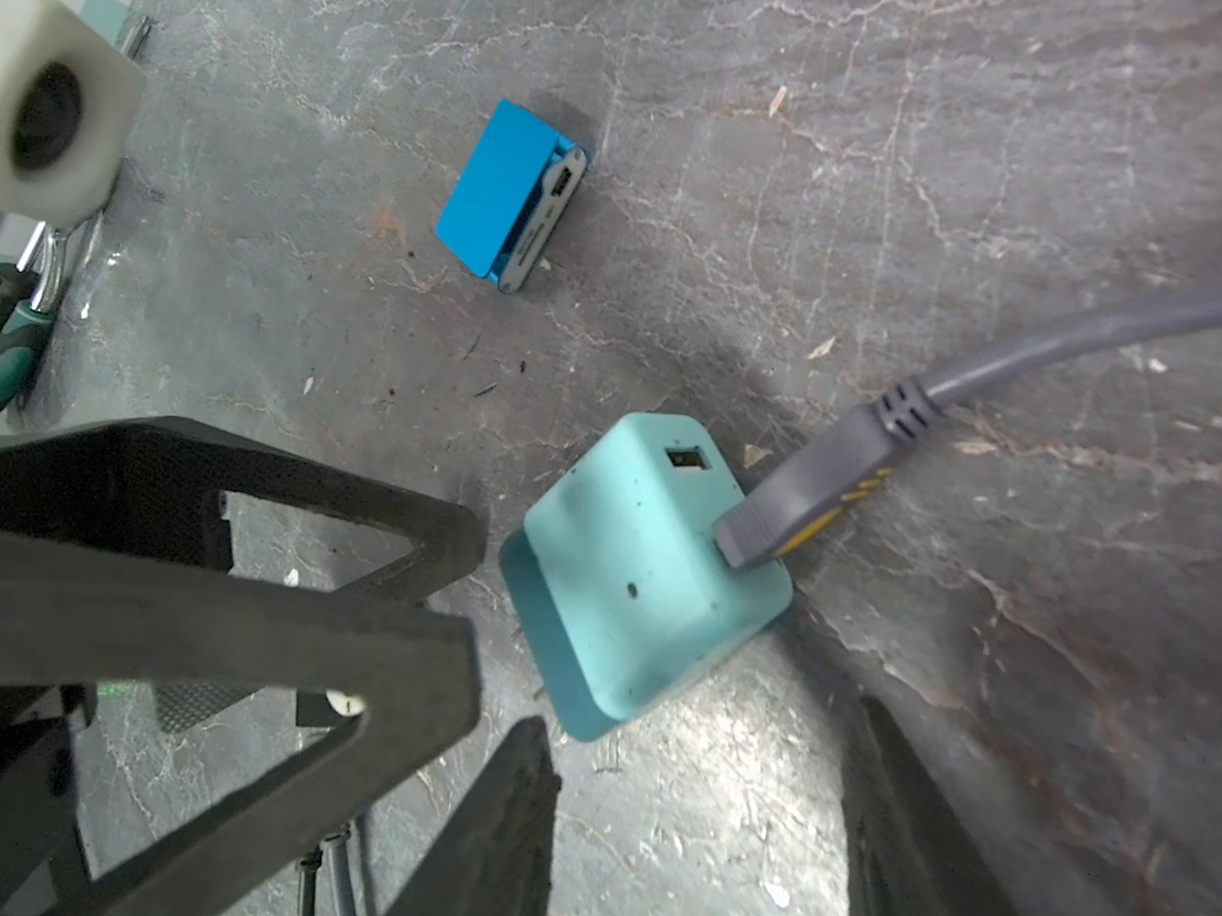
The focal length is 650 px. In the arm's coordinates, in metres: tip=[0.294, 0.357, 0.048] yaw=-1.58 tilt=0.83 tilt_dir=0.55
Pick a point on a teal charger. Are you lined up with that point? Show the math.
Teal charger: at (632, 603)
Spot straight below the gripper: (787, 715)
Error right in the picture ≈ -0.014 m
Error up in the picture ≈ 0.021 m
Picture right, in the arm's axes = (cos(yaw), sin(yaw)) = (cos(-1.58), sin(-1.58)) = (-0.009, -1.000)
Picture up, in the arm's axes = (-sin(yaw), cos(yaw)) = (1.000, -0.009)
Move = error right × picture right + error up × picture up = -0.014 × (-0.009, -1.000) + 0.021 × (1.000, -0.009) = (0.021, 0.014) m
New position = tip + move = (0.294, 0.357) + (0.021, 0.014) = (0.315, 0.371) m
Distance to move = √(0.021² + 0.014²) = 0.025 m
Lined up (within 0.02 m)? 0.025 ≥ 0.02, so no
